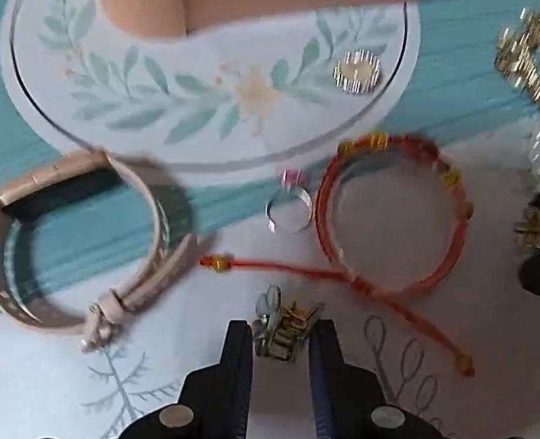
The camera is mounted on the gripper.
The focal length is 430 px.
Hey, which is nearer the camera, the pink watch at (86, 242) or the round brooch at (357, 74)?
The pink watch is in front.
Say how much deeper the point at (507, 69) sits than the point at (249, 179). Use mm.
26 mm farther.
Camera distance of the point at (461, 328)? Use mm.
The depth is 150 mm.
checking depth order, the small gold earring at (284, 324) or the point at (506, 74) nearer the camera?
The small gold earring at (284, 324) is nearer the lens.
